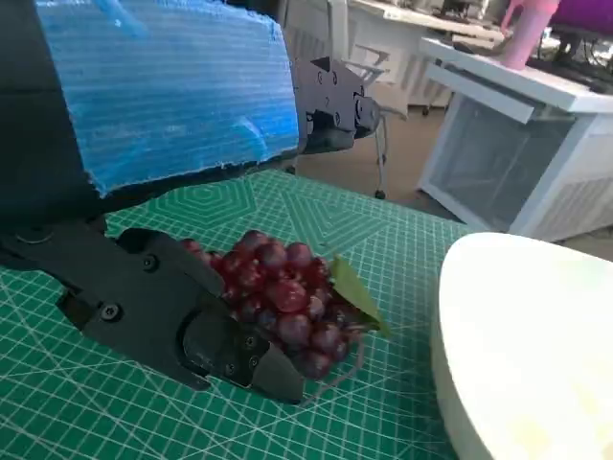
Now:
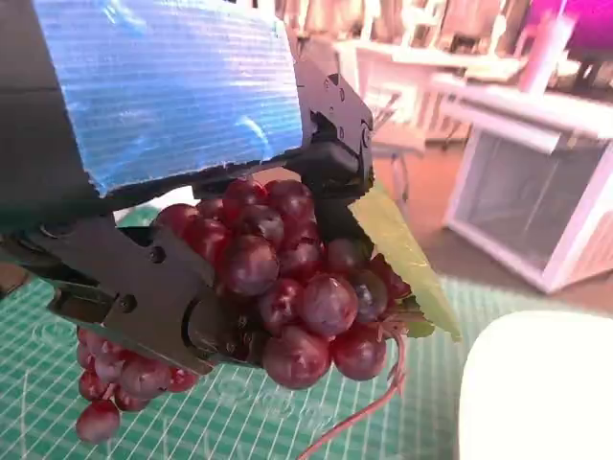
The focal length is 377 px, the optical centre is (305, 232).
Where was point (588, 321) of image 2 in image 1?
[535, 243]
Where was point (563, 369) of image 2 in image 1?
[512, 278]
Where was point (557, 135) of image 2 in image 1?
[532, 107]
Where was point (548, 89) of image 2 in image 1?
[529, 62]
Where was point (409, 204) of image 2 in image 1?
[387, 166]
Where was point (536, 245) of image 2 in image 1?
[500, 214]
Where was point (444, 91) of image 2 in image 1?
[431, 56]
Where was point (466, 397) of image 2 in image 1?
[444, 279]
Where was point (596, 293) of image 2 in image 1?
hidden
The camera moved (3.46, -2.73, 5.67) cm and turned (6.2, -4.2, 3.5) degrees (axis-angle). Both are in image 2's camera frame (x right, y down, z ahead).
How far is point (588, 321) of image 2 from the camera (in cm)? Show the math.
Match in image 1: (535, 243)
Lens distortion: small
Corrected for the turn = (535, 243) rotated by (-6.2, 4.2, -3.5) degrees = (578, 270)
Shift in y = 270 - 321 = -51 px
Pixels from centre = 270 - 232 = 38 px
Depth = (focal length * move down - pixels from centre * move ahead) / shift = (377 * (-2.73) - 38 * 5.67) / (-51) = (-1029.21 - 215.46) / (-51) = -1244.67 / (-51) = 24.4 cm
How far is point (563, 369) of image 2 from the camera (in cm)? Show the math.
Match in image 1: (512, 278)
Lens distortion: small
Corrected for the turn = (512, 278) rotated by (-6.2, 4.2, -3.5) degrees = (558, 309)
Shift in y = 309 - 369 = -60 px
Pixels from centre = 309 - 232 = 77 px
Depth = (focal length * move down - pixels from centre * move ahead) / shift = (377 * (-2.73) - 77 * 5.67) / (-60) = (-1029.21 - 436.59) / (-60) = -1465.8 / (-60) = 24.4 cm
